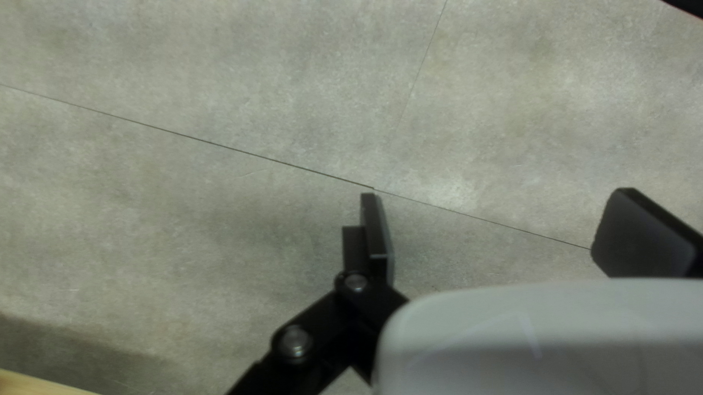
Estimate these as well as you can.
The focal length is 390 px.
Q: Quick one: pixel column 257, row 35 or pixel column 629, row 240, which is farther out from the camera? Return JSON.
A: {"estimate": "pixel column 257, row 35"}
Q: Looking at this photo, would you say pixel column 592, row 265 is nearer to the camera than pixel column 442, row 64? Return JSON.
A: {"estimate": false}
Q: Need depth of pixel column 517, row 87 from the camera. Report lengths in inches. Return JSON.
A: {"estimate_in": 10.0}
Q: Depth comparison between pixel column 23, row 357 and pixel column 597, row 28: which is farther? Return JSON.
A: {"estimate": "pixel column 23, row 357"}
